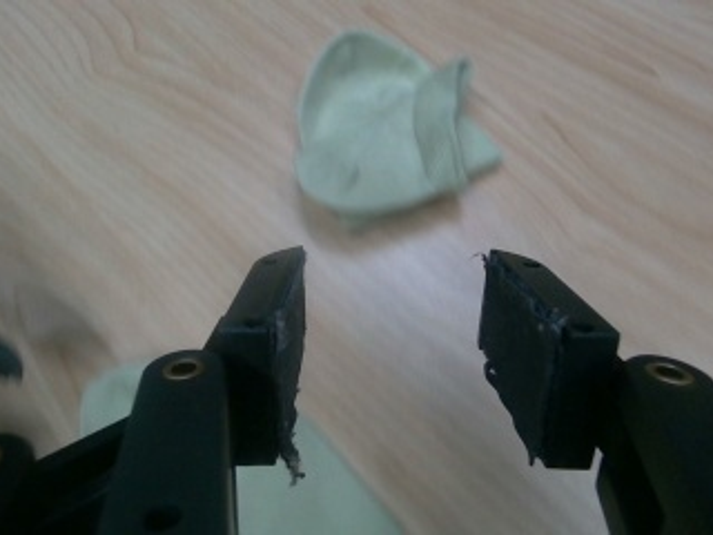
- the surface at x=529, y=76 further than 110 millimetres from cam
(Y/N)
- Y
- Give me the range from the camera to the surface at x=301, y=442. I need it in millimeters. Tell me briefly.
- It's roughly 174 millimetres from the lens.
- How far is the flat sock at x=321, y=491 from where the picture was taken? I need it in millimeters. Tell me briefly.
- About 167 millimetres.
